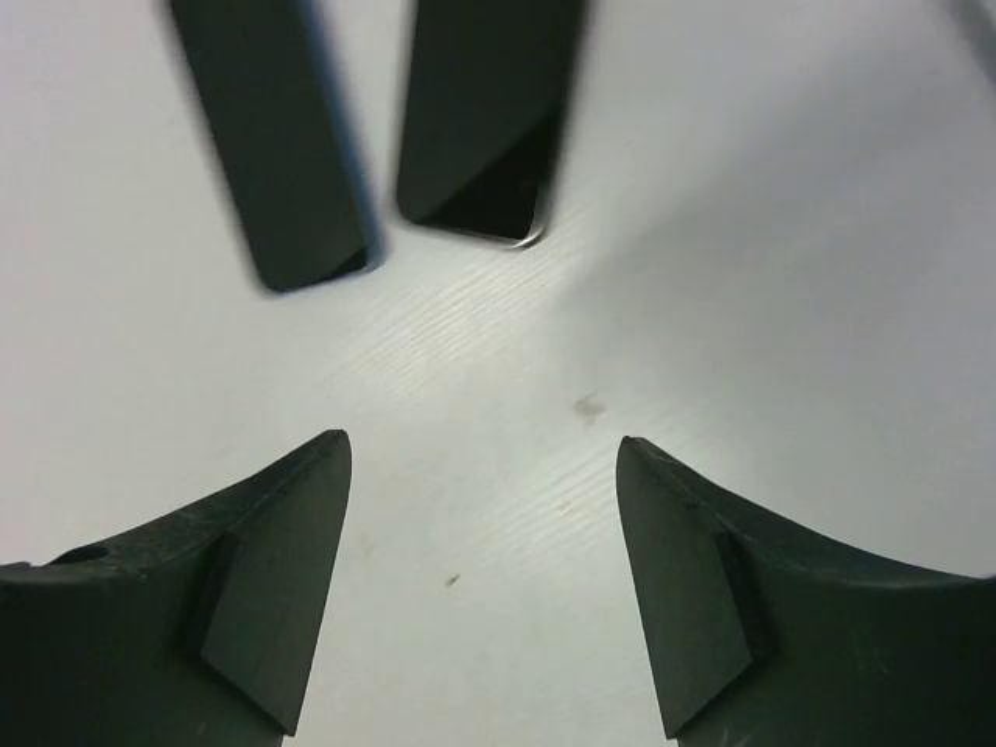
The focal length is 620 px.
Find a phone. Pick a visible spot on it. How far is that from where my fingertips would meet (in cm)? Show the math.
Where the fingertips would meet: at (482, 448), depth ≈ 14.9 cm
Phone: at (492, 61), depth ≈ 23.8 cm
Ahead = object depth − fingertip depth = 23.8 − 14.9 = 8.9 cm
Right of the fingertips ≈ 0.2 cm
Down from the fingertips ≈ -14.0 cm
Straight-line distance = √(ahead² + right² + down²) = √(8.9² + 0.2² + (-14.0)²) = 16.6 cm
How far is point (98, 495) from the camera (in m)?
0.369
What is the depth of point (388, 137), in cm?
26.3
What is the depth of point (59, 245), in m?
0.325
